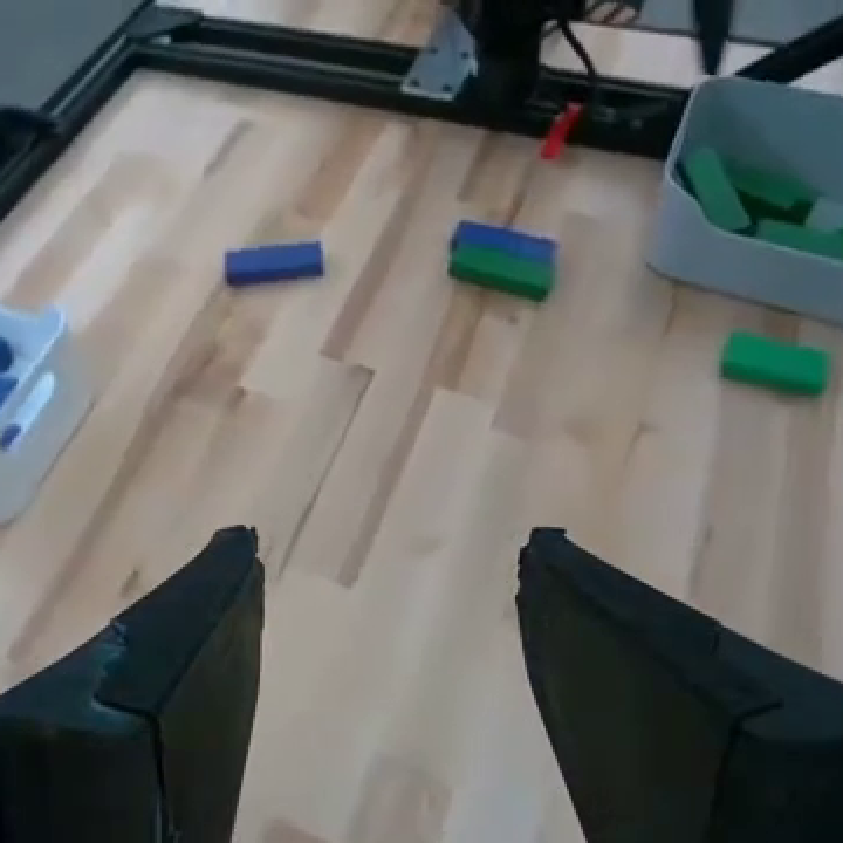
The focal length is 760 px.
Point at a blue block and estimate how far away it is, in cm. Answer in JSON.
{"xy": [282, 261], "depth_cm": 57.9}
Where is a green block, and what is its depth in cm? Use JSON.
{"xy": [787, 366], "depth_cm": 48.9}
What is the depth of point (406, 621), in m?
0.434
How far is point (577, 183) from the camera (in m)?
0.616
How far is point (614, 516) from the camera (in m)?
0.457
